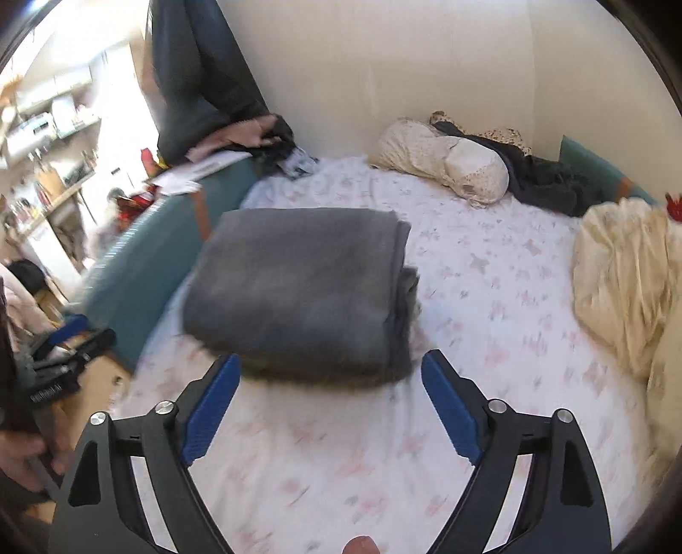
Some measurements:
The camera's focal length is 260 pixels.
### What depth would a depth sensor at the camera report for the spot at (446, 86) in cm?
90.4

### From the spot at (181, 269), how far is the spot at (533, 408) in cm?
77.2

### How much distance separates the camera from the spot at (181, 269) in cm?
57.0

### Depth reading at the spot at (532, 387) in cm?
30.0

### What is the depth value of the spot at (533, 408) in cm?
27.6

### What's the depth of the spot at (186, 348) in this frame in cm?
43.8

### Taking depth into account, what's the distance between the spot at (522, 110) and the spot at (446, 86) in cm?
45.1

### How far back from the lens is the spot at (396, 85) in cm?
95.0

